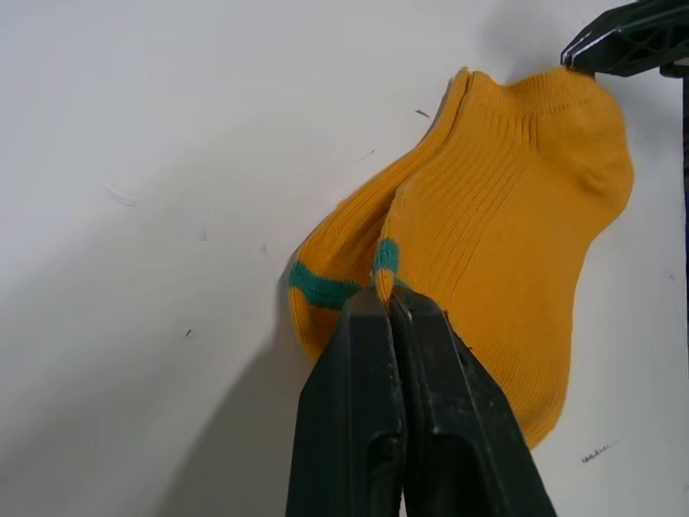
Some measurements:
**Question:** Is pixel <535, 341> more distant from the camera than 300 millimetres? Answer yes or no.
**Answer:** No

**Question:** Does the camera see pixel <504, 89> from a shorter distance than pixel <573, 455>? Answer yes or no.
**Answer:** No

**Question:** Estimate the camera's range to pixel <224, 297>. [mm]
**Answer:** Approx. 119 millimetres

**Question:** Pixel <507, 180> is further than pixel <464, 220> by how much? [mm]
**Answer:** Approx. 24 millimetres

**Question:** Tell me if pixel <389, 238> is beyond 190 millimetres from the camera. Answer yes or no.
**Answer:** No

